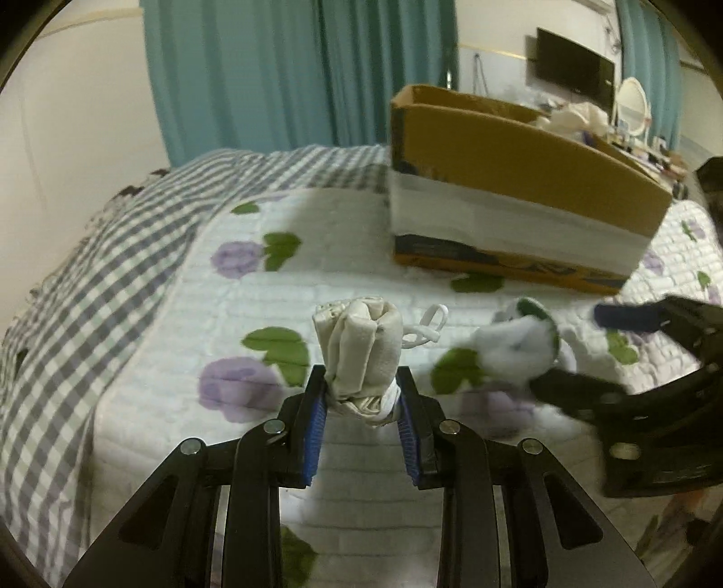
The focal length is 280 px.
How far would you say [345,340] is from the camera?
3.51 inches

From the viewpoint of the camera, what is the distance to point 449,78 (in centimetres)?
141.4

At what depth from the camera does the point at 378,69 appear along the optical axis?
4.767 feet

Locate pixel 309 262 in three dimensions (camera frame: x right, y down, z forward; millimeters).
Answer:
(-37, -31, 200)

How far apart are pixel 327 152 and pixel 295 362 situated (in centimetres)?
37.7

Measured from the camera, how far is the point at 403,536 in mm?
89

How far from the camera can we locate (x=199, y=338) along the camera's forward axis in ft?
0.509

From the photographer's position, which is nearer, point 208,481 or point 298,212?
point 208,481

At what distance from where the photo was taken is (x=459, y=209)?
152 millimetres

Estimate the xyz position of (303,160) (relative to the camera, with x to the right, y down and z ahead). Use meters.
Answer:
(-0.082, -0.211, 0.365)

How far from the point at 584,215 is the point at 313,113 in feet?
5.826

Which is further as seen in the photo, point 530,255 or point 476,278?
point 476,278

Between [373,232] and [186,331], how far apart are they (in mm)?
160

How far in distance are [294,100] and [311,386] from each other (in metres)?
1.581

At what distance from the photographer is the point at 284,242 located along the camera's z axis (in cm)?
21.4

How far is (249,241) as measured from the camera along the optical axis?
0.214 meters

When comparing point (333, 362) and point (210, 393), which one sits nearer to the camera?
point (333, 362)
